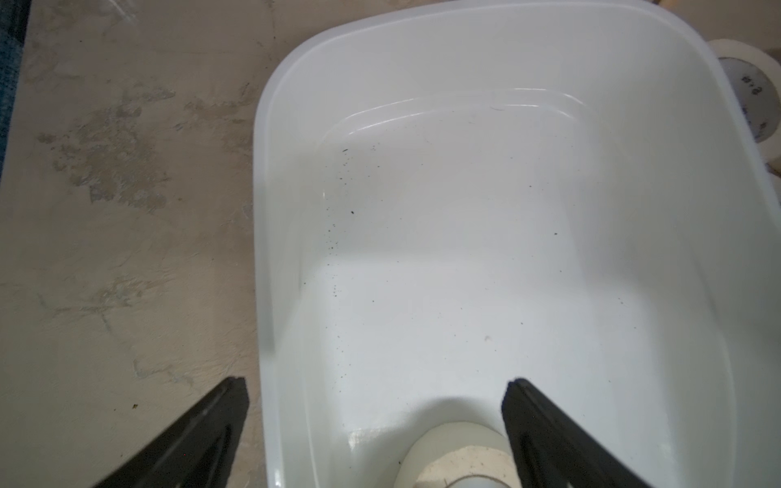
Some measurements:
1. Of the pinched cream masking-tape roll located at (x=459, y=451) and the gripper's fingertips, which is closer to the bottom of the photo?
the pinched cream masking-tape roll located at (x=459, y=451)
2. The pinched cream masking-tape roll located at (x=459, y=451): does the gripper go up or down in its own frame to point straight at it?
down
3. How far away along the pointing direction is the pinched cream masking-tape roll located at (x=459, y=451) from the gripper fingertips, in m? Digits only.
0.047
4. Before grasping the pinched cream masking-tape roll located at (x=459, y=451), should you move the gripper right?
yes
